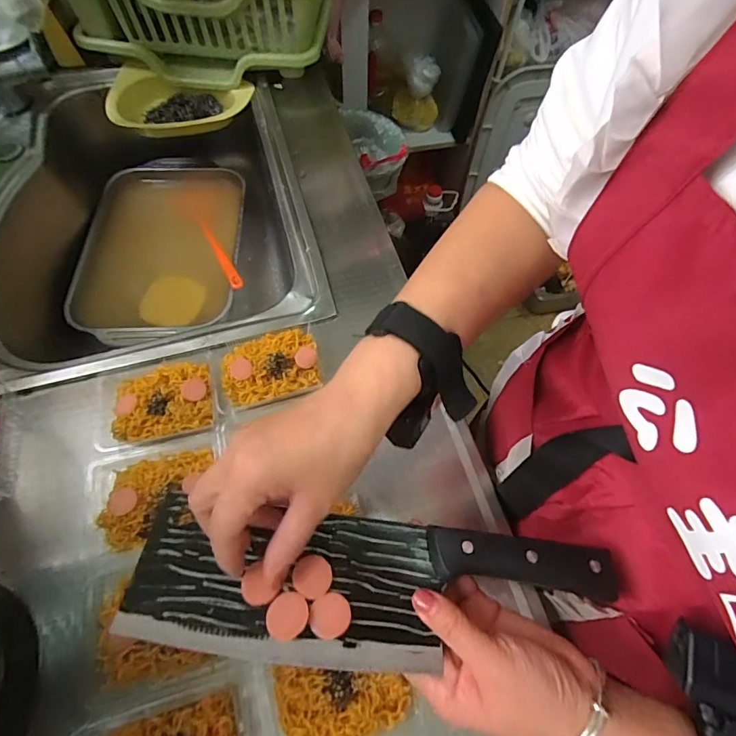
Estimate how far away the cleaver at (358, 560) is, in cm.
26.8
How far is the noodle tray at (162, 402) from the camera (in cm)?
45.6
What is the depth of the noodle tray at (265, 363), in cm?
47.7
